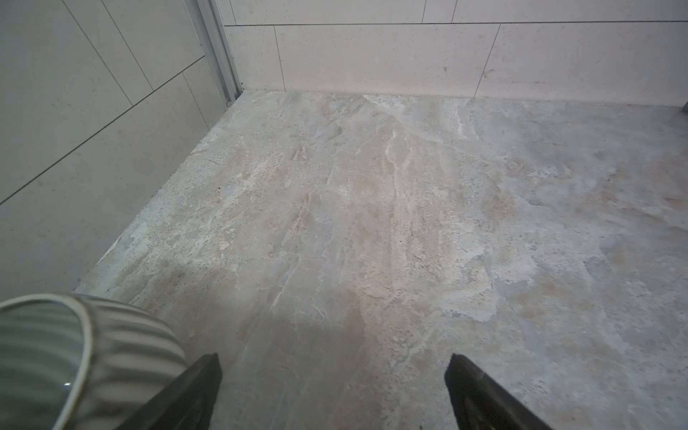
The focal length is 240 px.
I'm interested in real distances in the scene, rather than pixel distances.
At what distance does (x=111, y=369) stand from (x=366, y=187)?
0.21 m

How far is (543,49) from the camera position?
1.042 feet

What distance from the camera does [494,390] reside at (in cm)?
7.1

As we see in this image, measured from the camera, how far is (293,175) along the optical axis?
0.865 ft

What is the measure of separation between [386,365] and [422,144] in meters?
0.23

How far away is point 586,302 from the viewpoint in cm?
16.4

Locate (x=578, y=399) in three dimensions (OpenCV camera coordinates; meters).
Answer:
(0.137, 0.089, 0.133)

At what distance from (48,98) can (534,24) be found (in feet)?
1.74

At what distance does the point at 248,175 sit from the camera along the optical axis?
270 mm

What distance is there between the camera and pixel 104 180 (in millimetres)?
253

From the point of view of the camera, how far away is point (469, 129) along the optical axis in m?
0.29

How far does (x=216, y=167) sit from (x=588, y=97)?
1.679 ft

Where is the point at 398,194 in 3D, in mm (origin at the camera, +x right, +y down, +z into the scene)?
(65, -30, 236)

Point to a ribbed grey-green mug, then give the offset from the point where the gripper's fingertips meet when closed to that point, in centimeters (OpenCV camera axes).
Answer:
(111, 335), offset (-8.9, -1.0, 0.3)

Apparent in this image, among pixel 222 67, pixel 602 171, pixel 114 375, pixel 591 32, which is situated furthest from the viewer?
pixel 222 67

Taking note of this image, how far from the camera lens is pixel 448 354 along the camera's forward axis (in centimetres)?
15.0

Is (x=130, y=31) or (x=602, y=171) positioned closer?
(x=602, y=171)

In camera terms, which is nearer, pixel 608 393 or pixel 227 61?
pixel 608 393
